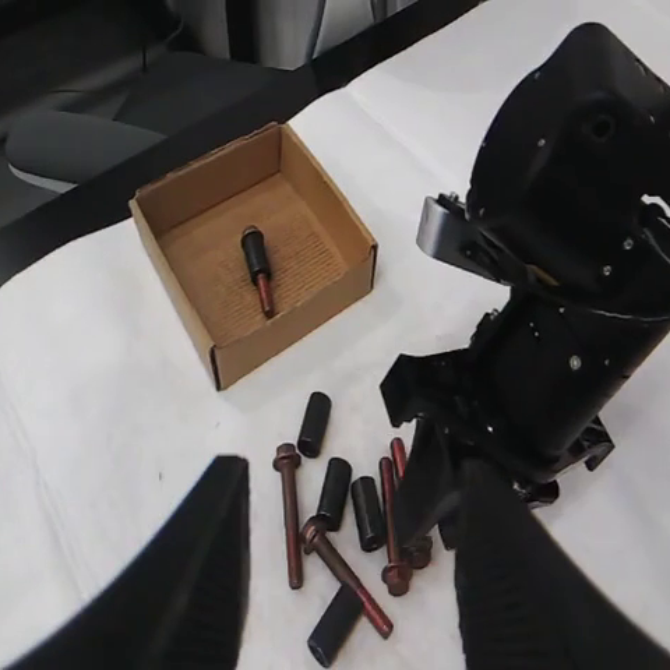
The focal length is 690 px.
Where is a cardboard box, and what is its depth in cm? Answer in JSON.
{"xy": [263, 182], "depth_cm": 57.4}
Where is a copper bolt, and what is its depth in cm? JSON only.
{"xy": [316, 540], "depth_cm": 37.3}
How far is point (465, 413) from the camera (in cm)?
28.7
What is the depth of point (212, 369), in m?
0.433
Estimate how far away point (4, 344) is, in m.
0.471
